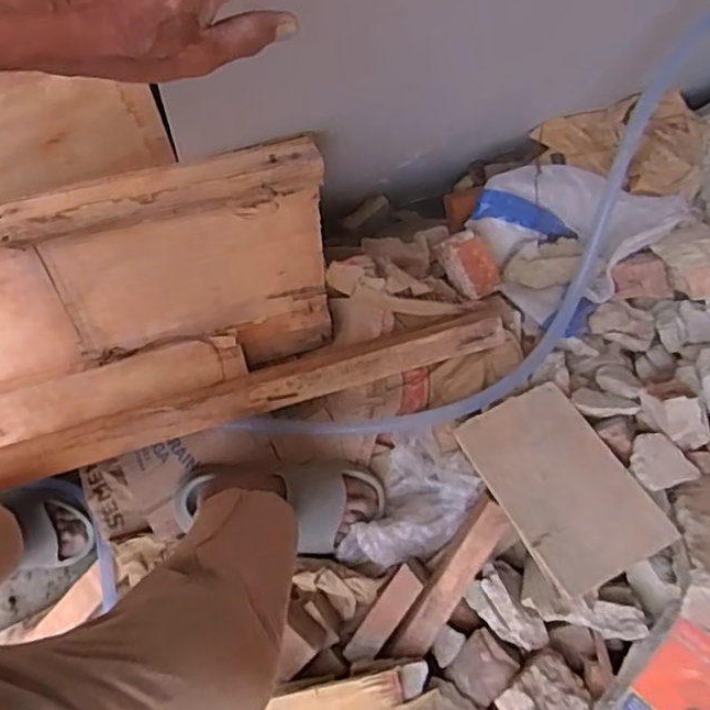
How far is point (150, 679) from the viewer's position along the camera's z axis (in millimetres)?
461

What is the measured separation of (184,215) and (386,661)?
572 millimetres

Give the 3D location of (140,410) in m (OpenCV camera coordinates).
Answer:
(-0.286, 0.070, 0.886)

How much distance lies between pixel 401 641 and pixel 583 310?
1.589 ft

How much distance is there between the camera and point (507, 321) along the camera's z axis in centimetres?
97.7

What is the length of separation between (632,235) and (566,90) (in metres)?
0.23

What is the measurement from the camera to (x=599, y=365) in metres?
0.99

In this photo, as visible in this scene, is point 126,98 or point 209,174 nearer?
point 209,174

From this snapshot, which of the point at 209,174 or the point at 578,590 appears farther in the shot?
the point at 578,590

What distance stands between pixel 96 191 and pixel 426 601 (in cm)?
61.6

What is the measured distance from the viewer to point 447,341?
92.0 cm

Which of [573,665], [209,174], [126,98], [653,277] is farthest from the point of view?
[653,277]

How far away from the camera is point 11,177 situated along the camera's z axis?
2.712 ft

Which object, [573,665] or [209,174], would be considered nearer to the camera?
[209,174]

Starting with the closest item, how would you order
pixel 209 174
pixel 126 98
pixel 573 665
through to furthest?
pixel 209 174, pixel 126 98, pixel 573 665

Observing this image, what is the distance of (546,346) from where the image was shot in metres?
0.97

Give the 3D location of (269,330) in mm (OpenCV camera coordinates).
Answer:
(-122, -38, 944)

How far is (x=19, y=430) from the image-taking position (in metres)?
0.89

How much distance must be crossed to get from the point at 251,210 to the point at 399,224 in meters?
0.42

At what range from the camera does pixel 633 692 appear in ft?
2.75

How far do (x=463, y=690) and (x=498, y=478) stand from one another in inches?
9.79

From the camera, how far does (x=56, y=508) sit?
105.3 centimetres

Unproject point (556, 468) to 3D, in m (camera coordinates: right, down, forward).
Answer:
(0.236, 0.129, 0.882)
